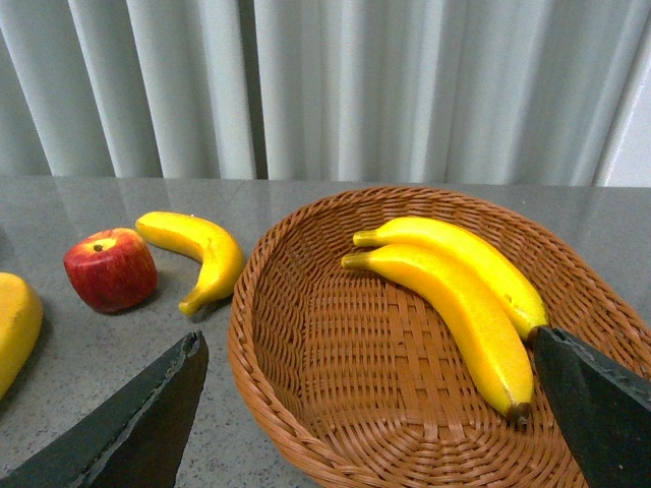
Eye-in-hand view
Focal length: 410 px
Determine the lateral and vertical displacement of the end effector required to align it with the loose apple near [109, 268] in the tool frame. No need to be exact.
19 centimetres to the left / 11 centimetres down
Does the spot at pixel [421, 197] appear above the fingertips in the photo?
Yes
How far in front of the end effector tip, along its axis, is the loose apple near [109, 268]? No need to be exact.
Approximately 20 centimetres
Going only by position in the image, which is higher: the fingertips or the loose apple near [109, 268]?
The loose apple near [109, 268]
